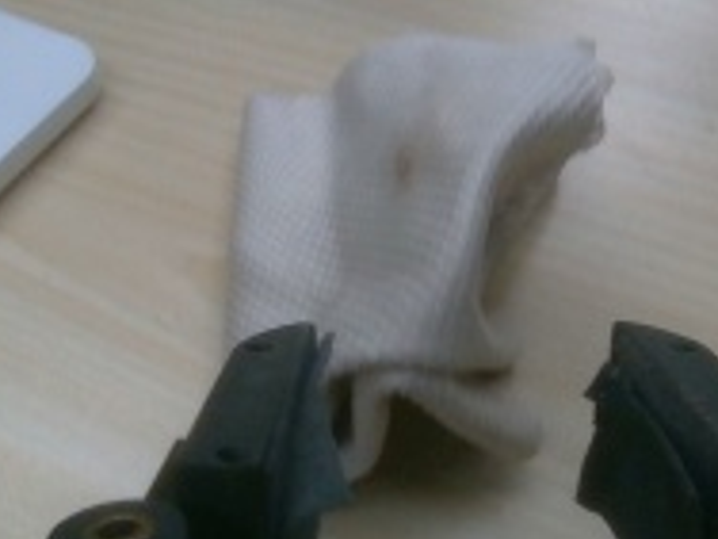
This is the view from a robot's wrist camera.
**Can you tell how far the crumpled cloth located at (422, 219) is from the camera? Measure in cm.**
15.8

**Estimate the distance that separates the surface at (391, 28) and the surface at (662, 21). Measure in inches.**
3.7

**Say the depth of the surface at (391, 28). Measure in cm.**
29.1

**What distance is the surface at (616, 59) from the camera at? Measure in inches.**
11.0

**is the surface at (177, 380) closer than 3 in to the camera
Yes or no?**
No.

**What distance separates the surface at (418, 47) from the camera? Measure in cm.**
22.3

